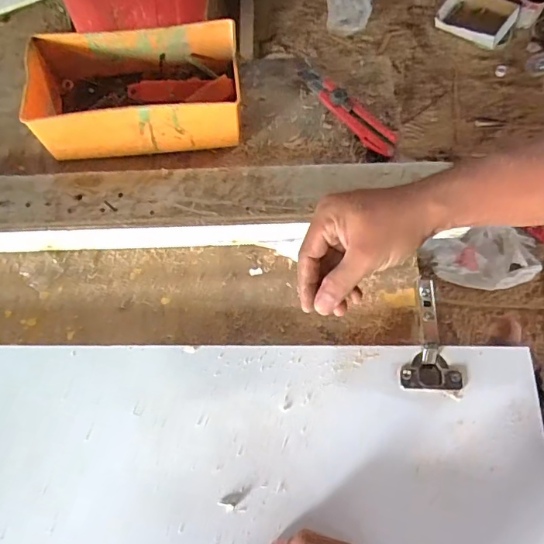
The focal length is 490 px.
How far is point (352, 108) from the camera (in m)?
0.60
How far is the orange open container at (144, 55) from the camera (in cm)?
58.5
